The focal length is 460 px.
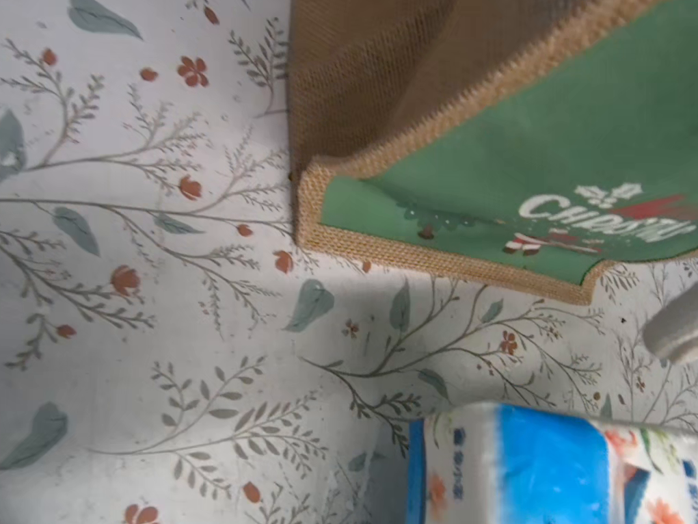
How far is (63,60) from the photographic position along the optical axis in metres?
0.202

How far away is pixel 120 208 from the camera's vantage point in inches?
7.71

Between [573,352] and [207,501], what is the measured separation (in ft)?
0.916

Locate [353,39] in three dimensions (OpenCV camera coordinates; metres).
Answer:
(0.001, -0.104, 0.249)

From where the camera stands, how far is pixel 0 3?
0.636 ft

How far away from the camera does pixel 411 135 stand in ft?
0.559

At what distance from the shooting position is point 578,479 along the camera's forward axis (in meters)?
0.148

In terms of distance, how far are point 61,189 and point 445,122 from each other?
0.501ft

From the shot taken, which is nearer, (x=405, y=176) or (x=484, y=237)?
(x=405, y=176)

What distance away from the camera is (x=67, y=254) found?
0.178 metres

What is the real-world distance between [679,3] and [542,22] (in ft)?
0.092

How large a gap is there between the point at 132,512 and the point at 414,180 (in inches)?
6.75

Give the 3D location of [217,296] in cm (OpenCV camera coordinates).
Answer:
(-6.2, 1.5, 20.9)

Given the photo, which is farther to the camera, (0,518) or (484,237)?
(484,237)

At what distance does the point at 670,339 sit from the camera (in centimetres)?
15.8

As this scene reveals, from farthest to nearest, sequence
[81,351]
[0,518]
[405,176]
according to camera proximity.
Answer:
1. [405,176]
2. [81,351]
3. [0,518]

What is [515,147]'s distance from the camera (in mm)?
172

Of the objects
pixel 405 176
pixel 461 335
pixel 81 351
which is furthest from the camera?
pixel 461 335

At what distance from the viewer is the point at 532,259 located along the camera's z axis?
334 mm

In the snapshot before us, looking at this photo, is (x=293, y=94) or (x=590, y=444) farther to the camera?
(x=293, y=94)

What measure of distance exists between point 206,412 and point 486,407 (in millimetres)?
114

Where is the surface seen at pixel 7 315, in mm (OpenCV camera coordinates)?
(-128, 18, 160)

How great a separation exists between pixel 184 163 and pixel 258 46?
0.282 feet
